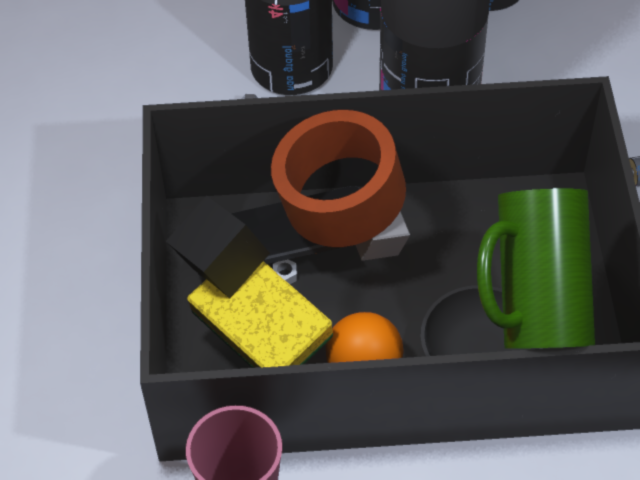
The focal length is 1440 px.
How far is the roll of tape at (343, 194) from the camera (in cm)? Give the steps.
True size ~ 10.9 cm
Opposite edges: (317, 114), (360, 242)
Size in pixels = sqrt((360 - 317)**2 + (242 - 114)**2) = 135 px
Distance = focal length * true size / size in pixels = 1440 * 10.9 / 135 = 116.3 cm
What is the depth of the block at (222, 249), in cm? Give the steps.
True size ~ 6.6 cm
Opposite edges: (186, 218), (250, 274)
Size in pixels = sqrt((250 - 186)**2 + (274 - 218)**2) = 85 px
Distance = focal length * true size / size in pixels = 1440 * 6.6 / 85 = 111.8 cm
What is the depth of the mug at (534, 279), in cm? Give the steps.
True size ~ 11.1 cm
Opposite edges: (530, 190), (537, 347)
Size in pixels = sqrt((537 - 530)**2 + (347 - 190)**2) = 157 px
Distance = focal length * true size / size in pixels = 1440 * 11.1 / 157 = 101.8 cm
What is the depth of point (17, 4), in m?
1.40
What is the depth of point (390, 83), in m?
1.21
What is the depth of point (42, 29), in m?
1.38
